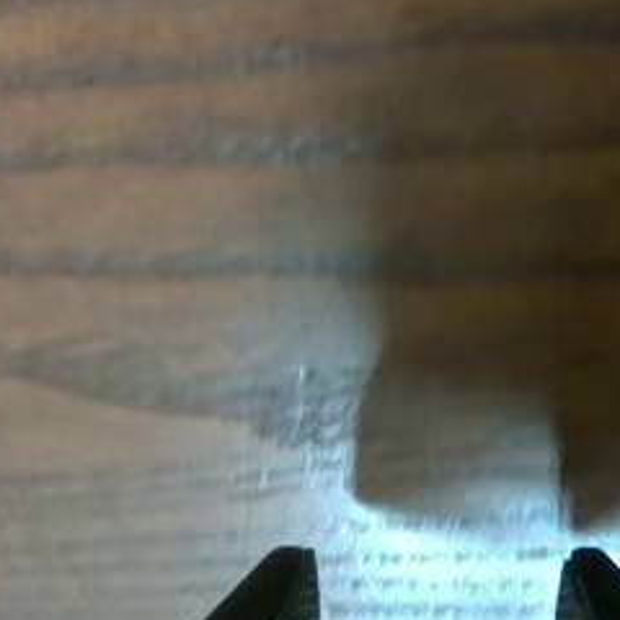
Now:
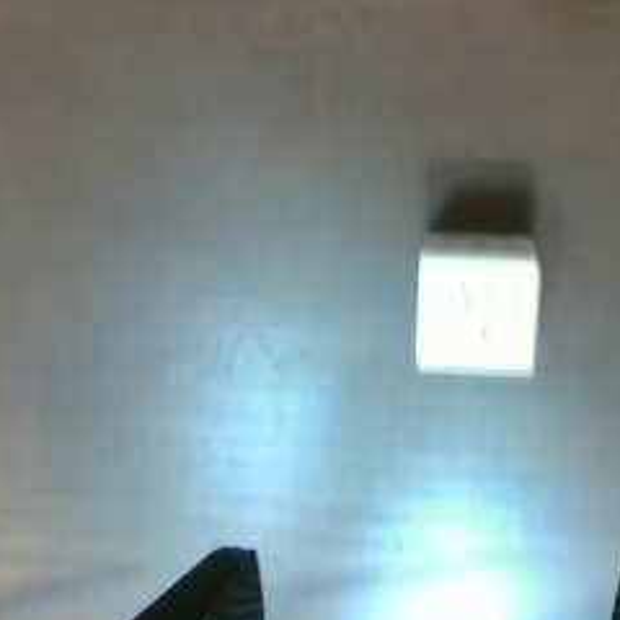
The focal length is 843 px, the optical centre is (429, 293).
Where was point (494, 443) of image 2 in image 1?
out of view
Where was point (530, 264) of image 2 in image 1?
out of view
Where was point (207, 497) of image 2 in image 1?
out of view
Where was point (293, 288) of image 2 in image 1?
out of view
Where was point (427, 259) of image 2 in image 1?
out of view
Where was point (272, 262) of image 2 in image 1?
out of view
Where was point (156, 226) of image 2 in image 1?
out of view
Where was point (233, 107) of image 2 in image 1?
out of view
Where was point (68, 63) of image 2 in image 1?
out of view
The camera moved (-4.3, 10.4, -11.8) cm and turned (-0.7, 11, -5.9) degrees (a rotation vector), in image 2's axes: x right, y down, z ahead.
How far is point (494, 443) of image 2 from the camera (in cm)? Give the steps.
Same point in image 1: out of view, so can't triangulate
Estimated depth ~ 25.7 cm
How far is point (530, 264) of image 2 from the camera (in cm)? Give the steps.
Same point in image 1: out of view, so can't triangulate
Estimated depth ~ 21.1 cm
